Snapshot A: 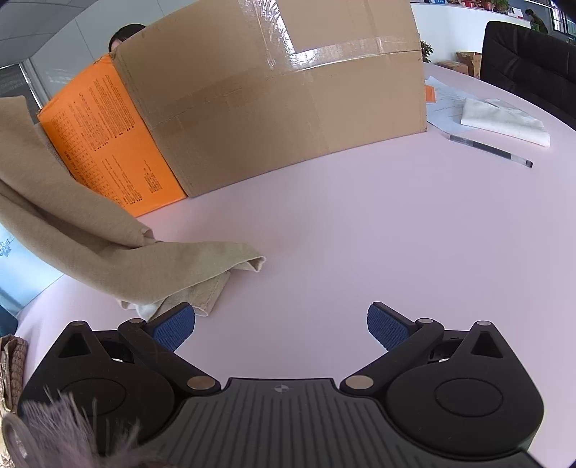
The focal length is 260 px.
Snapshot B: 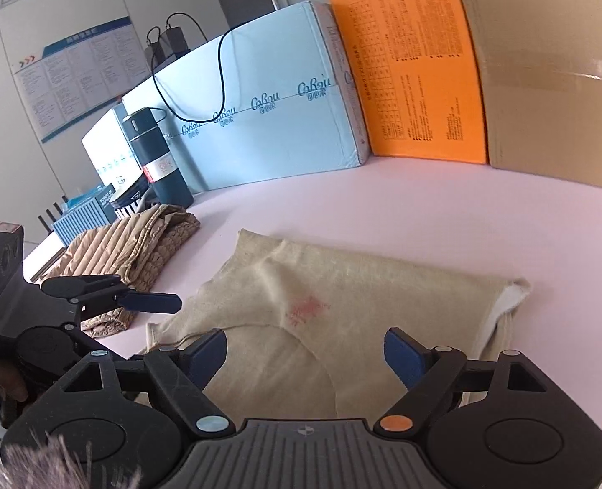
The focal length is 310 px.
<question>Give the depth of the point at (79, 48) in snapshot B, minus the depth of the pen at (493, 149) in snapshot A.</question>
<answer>133.4 centimeters</answer>
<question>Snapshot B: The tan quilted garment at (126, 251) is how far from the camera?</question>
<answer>41.3 centimeters</answer>
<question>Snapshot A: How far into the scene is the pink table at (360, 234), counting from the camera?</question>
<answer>25.4 centimeters</answer>
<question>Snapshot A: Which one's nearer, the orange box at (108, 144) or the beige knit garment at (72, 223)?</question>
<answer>the beige knit garment</answer>
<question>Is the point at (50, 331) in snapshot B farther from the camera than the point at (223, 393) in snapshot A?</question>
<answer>yes</answer>
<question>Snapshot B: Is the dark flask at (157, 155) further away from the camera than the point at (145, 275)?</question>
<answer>yes</answer>
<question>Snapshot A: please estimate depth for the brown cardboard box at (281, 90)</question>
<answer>31.5 centimeters</answer>
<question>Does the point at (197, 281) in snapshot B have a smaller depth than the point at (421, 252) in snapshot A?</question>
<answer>no</answer>
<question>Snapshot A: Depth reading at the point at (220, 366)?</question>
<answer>20.0 centimeters</answer>
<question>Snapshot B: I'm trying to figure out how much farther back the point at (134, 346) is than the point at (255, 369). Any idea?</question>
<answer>7.1 centimeters</answer>
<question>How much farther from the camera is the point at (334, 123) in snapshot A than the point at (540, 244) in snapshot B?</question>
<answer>12.4 centimeters</answer>
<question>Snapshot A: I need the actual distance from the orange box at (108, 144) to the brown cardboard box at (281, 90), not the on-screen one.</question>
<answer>28.8 centimeters</answer>
